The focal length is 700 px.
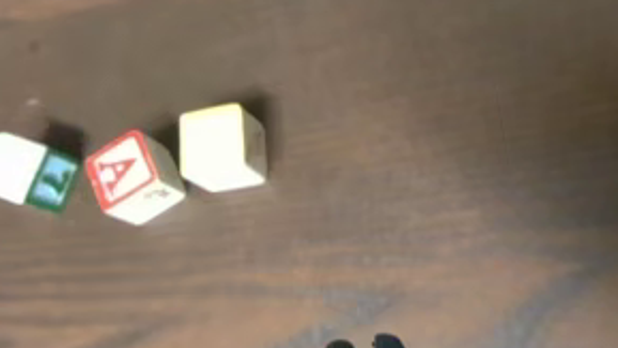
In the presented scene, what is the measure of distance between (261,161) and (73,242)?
0.352ft

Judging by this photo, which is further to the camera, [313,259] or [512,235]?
[313,259]

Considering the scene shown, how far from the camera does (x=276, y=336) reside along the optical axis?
1.026ft

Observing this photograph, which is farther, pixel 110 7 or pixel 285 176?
pixel 110 7

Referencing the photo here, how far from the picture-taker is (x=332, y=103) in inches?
13.17

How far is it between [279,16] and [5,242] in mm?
184

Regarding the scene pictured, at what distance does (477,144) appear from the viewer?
1.011ft

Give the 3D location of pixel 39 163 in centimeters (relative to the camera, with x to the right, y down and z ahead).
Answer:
(-12.8, -0.6, 34.1)

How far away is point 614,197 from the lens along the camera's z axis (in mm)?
285

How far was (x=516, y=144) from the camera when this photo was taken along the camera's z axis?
0.303 metres

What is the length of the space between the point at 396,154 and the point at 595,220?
91 millimetres

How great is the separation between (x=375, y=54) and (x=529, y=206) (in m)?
0.103

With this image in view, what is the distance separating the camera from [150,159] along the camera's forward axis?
0.322 metres

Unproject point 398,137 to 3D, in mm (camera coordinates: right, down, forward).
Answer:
(42, -17, 320)

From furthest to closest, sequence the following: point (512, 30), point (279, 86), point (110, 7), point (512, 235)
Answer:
point (110, 7)
point (279, 86)
point (512, 30)
point (512, 235)

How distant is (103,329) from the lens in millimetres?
340

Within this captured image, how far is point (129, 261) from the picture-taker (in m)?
0.345

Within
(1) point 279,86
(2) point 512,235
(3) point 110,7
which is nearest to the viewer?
(2) point 512,235

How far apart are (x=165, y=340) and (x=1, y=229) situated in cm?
11.4

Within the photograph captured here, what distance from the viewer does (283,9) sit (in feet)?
1.171

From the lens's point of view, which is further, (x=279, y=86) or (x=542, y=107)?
(x=279, y=86)

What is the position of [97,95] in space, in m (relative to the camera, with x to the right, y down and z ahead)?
(-0.112, -0.043, 0.377)

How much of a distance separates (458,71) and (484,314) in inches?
4.38
